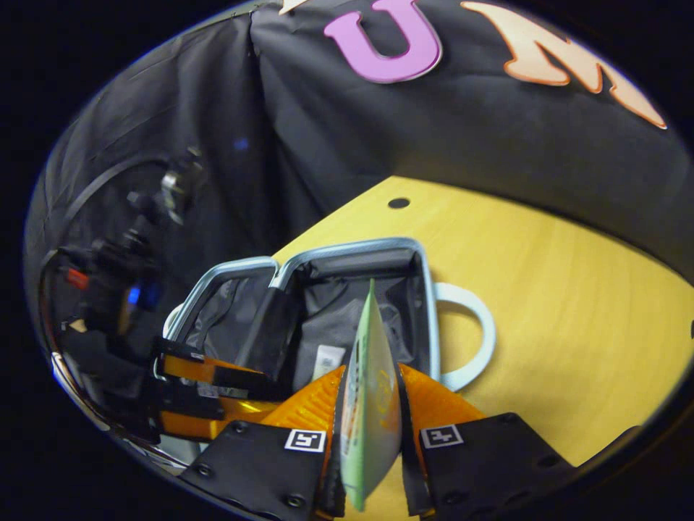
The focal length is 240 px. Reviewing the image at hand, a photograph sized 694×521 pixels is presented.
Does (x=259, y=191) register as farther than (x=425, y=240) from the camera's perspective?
Yes

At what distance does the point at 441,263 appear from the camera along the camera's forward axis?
382 millimetres

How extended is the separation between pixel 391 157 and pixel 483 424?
27.62 inches

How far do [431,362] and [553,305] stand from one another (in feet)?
0.749

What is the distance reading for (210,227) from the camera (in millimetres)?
823

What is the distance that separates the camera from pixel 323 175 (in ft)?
2.861

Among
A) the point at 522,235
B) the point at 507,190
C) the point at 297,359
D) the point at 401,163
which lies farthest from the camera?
the point at 401,163

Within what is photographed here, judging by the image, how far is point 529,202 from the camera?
1.319 feet

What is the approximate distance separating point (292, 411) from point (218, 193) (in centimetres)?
88.0

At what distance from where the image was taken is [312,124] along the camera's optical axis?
67.9 cm

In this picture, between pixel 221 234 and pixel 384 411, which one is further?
pixel 221 234

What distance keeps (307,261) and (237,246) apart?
0.666 m

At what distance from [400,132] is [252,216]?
2.197 feet

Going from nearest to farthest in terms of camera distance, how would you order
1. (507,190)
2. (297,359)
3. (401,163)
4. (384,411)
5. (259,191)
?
(384,411), (297,359), (507,190), (401,163), (259,191)

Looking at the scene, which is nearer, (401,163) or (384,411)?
(384,411)

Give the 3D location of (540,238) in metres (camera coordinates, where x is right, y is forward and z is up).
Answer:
(0.376, 0.337, 0.054)

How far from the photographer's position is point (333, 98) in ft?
1.775

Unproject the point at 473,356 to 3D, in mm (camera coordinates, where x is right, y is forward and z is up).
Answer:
(160, 240, -140)

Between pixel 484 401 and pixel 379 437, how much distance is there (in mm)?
235

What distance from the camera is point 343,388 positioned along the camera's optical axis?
98mm

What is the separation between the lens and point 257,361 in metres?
0.266

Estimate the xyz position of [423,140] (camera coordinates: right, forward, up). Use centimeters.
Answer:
(18.5, 49.1, 34.6)

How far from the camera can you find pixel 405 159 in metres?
0.586
